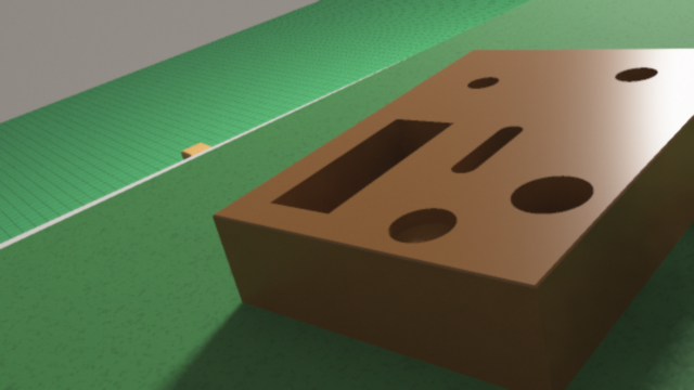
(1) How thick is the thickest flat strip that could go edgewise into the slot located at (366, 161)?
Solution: 2.5 centimetres
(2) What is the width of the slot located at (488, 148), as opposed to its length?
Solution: 0.8 centimetres
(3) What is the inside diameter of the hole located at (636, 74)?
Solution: 1.4 centimetres
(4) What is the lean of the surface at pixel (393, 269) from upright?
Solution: 0°
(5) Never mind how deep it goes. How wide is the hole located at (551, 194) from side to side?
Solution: 2.1 centimetres
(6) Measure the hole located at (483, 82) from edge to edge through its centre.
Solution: 1.2 centimetres
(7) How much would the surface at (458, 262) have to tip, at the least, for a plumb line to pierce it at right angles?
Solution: 1°
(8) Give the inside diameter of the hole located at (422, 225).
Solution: 1.8 centimetres
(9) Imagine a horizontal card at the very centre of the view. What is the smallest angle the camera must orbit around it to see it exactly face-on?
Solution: 66°
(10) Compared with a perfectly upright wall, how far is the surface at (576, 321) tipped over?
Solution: 0°
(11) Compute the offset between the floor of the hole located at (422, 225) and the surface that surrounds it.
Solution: 0.5 centimetres
